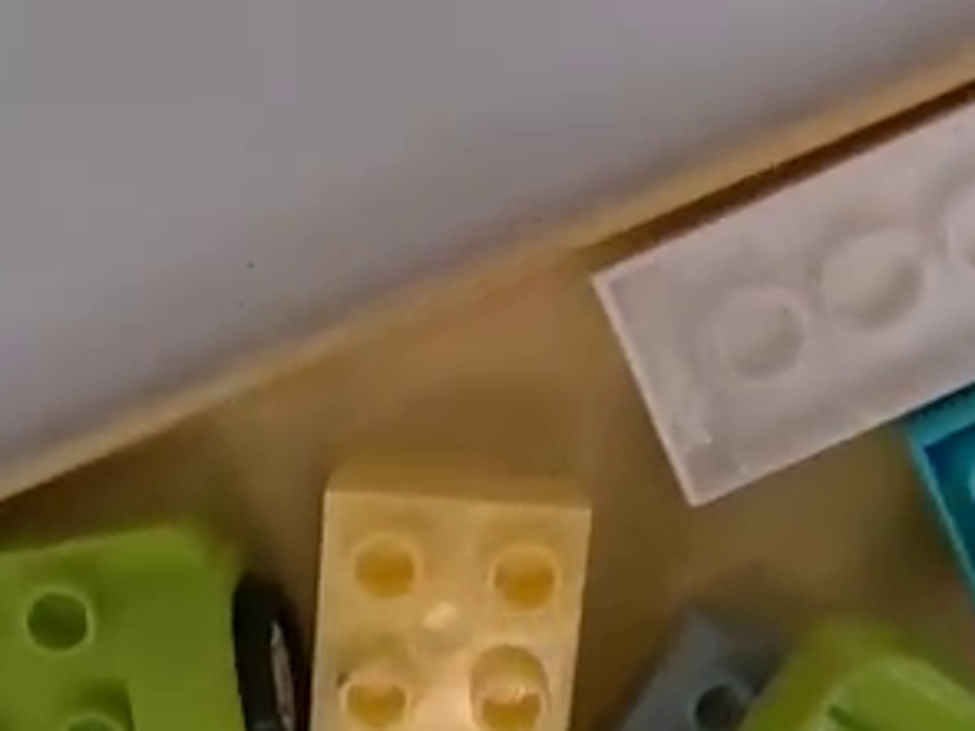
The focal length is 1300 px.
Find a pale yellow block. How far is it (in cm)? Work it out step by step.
Pixel: (454, 570)
Opposite edges: (319, 631), (576, 648)
Span in the image = sqrt((576 - 319)**2 + (648 - 631)**2) = 258 px
Real span ~ 3.2 cm
Distance from the camera = focal length * real span / span in the image = 1300 * 3.2 / 258 = 16.1 cm
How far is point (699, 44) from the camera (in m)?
0.166
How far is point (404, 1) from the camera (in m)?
0.162
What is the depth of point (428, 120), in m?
0.165
